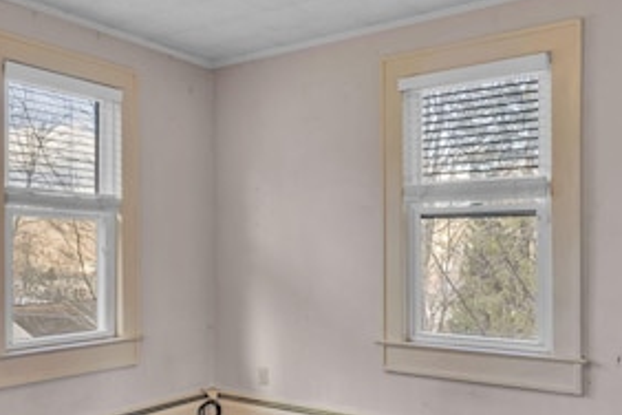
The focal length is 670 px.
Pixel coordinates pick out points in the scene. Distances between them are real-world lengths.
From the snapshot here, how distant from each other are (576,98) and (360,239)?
1.44 metres

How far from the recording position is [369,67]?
4326 millimetres

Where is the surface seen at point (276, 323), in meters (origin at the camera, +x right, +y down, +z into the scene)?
(-0.25, 0.81, 4.60)

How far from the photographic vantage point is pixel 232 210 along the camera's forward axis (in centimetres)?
485

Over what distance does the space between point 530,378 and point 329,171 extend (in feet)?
5.68

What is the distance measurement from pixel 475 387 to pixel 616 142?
149 centimetres

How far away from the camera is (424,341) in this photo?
160 inches

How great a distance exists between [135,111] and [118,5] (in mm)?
733

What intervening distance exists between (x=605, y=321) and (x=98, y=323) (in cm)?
288

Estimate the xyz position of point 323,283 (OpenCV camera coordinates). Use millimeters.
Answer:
(62, 510, 4432)

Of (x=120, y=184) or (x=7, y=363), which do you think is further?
(x=120, y=184)

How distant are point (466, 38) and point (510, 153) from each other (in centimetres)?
71

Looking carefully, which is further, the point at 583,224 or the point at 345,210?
the point at 345,210

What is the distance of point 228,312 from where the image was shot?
4.83m

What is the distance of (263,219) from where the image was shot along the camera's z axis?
471 centimetres

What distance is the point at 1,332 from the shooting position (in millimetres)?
3405

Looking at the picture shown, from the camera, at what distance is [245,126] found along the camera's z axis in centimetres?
482

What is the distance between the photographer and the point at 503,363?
148 inches

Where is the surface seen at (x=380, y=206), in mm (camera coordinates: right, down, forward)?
(408, 4, 4222)

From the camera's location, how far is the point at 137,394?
4.23 m

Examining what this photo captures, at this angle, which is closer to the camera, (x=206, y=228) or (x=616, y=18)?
(x=616, y=18)
